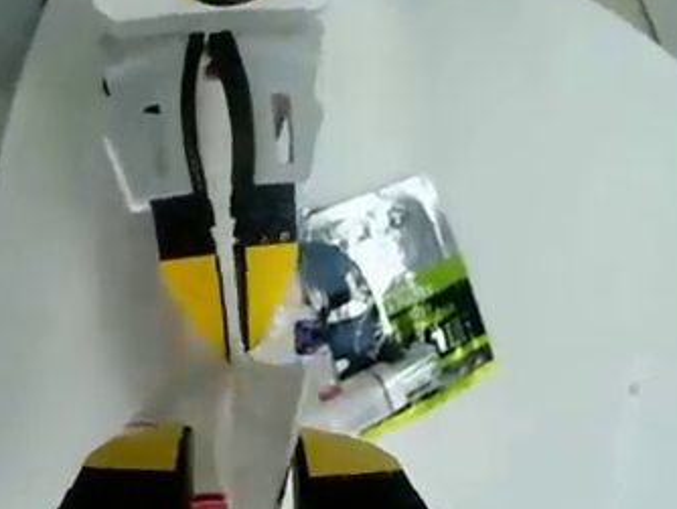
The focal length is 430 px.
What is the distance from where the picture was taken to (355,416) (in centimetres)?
24.6

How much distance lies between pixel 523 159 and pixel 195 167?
0.30m

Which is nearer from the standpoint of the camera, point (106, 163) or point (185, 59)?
point (185, 59)

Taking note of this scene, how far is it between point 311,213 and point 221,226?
0.06 metres

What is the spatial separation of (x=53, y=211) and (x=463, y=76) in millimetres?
340

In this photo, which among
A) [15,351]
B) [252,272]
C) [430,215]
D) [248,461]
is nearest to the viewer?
[248,461]

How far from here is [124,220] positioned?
9.82 inches

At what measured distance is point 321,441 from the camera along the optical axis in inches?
3.89

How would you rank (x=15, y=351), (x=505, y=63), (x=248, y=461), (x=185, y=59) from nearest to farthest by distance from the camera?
(x=248, y=461) < (x=185, y=59) < (x=15, y=351) < (x=505, y=63)

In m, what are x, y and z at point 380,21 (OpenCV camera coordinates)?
(0.043, -0.195, 0.326)

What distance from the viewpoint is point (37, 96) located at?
0.24 metres

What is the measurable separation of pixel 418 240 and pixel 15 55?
0.34 metres

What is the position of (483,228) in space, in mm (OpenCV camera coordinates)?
(115, -20, 325)

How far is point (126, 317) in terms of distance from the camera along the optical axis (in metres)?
0.24

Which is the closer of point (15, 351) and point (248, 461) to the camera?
point (248, 461)

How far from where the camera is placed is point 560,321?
0.34m

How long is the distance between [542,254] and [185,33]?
0.32 meters

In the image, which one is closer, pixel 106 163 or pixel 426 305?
pixel 106 163

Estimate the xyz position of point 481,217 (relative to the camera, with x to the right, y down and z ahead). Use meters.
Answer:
(0.114, -0.027, 0.325)

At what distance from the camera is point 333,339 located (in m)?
0.27

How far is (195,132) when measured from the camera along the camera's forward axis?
0.466 feet

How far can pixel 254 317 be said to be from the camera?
6.46 inches

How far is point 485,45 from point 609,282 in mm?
254
